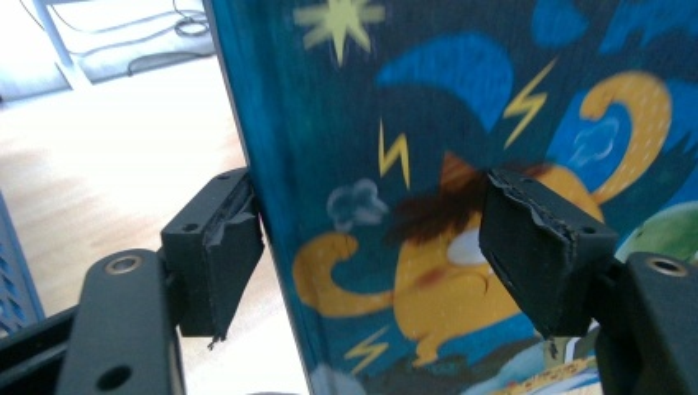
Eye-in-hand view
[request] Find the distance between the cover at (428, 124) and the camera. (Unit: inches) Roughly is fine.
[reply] 3 inches
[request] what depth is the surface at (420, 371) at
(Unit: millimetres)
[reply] 129 millimetres
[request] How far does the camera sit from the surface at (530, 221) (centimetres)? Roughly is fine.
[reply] 8 centimetres
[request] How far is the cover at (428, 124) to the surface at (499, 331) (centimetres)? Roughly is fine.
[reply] 9 centimetres
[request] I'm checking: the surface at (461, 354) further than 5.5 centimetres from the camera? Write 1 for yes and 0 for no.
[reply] 1
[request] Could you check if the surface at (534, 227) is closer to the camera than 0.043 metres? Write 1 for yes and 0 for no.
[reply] 0
